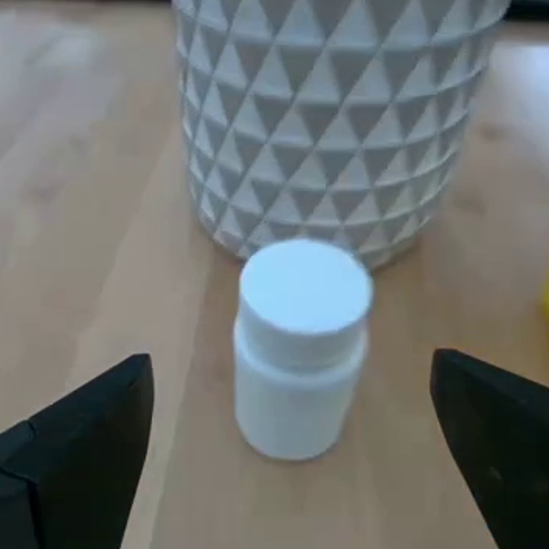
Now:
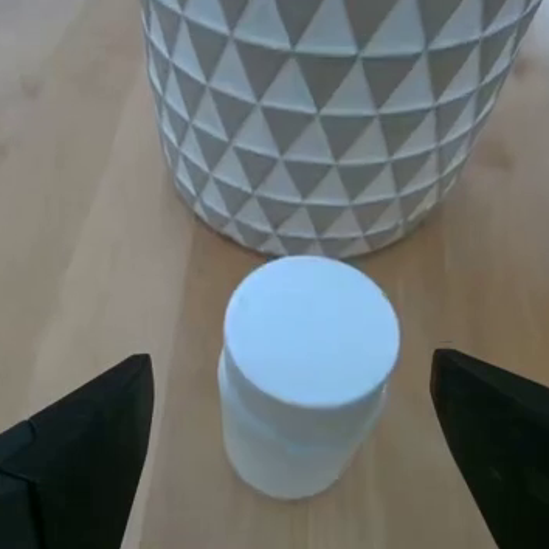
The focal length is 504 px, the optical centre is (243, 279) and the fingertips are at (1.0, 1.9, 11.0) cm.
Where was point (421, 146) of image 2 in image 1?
[396, 177]
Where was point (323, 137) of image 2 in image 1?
[318, 167]
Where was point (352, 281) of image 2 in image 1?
[339, 259]
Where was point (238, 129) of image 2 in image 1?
[252, 162]
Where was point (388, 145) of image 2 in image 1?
[370, 174]
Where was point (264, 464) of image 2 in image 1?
[271, 414]
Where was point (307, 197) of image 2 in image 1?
[307, 219]
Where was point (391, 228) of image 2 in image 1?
[378, 250]
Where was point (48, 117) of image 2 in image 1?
[93, 167]
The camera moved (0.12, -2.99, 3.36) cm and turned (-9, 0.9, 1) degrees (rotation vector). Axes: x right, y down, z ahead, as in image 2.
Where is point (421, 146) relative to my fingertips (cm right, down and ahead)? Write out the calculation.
Same point in image 1: (396, 177)
Lens distortion: small
Without the rotation = (396, 177) rotated by (9, -0.9, -1) degrees = (392, 89)
Disparity in y = 89 - 146 = -57 px
Pixels from centre = 89 - 279 = -190 px
Depth = (focal length * move down - pixels from centre * move ahead) / disparity = (504 * (-2.99) - (-190) * 3.36) / (-57) = (-1506.96 - (-638.4)) / (-57) = -868.56 / (-57) = 15.2 cm
Right of the camera = (x - centre x) * depth / focal length = (421 - 243) * 15.2 / 504 = 5.4 cm
Down from the camera = (y - centre y) * depth / focal length = (146 - 279) * 15.2 / 504 = -4.0 cm
From the fingertips = (right, down, depth) - fingertips = (5.4, -4.0, 15.2) - (1.0, 1.9, 11.0) = (4.4, -5.9, 4.2) cm
Between the fingers? no
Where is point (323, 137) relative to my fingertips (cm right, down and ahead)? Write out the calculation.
Same point in image 1: (318, 167)
Lens distortion: small
Without the rotation = (318, 167) rotated by (9, -0.9, -1) degrees = (311, 79)
Disparity in y = 79 - 137 = -58 px
Pixels from centre = 79 - 279 = -200 px
Depth = (focal length * move down - pixels from centre * move ahead) / disparity = (504 * (-2.99) - (-200) * 3.36) / (-58) = (-1506.96 - (-672)) / (-58) = -834.96 / (-58) = 14.4 cm
Right of the camera = (x - centre x) * depth / focal length = (323 - 243) * 14.4 / 504 = 2.3 cm
Down from the camera = (y - centre y) * depth / focal length = (137 - 279) * 14.4 / 504 = -4.1 cm
From the fingertips = (right, down, depth) - fingertips = (2.3, -4.1, 14.4) - (1.0, 1.9, 11.0) = (1.3, -6.0, 3.4) cm
Between the fingers? no
